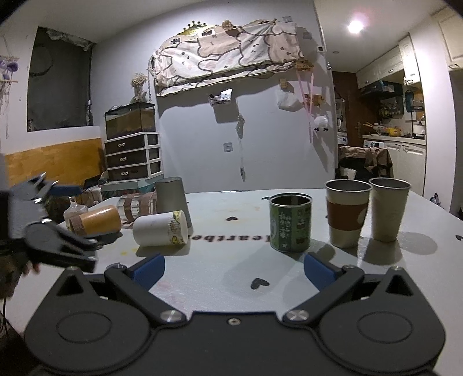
> Ignoring the half of the frame that the beige cup at pixel column 347, row 197 is missing from, which half remains to look at, left or right?
right
> Poking the beige cup at pixel column 347, row 197 so it drifts away from the white cup at pixel column 166, row 229: left or right side, as the camera sees it?
left
